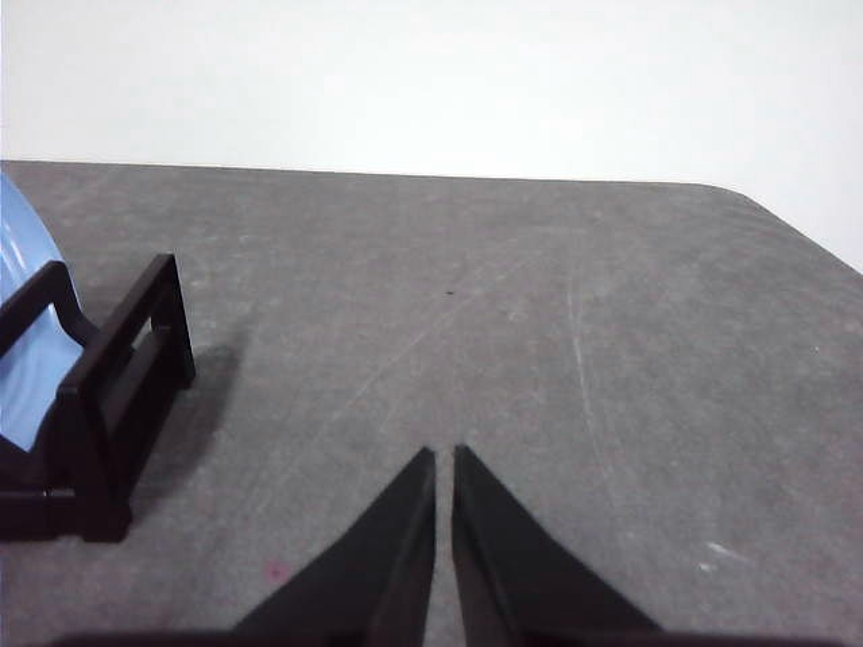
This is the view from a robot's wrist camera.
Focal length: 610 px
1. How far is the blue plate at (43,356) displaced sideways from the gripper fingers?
left 7.7 in
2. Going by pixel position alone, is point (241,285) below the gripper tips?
no
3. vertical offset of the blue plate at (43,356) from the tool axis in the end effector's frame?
down 2.1 in
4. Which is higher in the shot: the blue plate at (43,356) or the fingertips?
the blue plate at (43,356)
